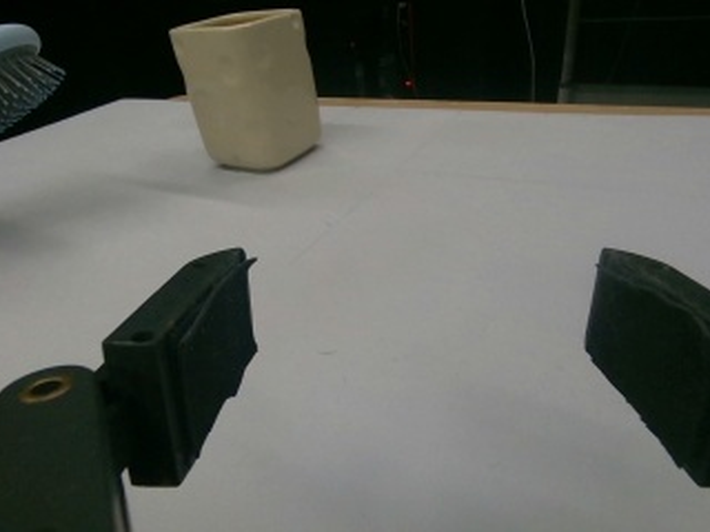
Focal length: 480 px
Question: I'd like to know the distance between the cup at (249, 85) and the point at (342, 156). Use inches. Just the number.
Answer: 3.6

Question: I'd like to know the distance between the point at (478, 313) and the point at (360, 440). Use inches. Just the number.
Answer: 3.1

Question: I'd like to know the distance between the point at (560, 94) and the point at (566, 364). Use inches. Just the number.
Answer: 63.8

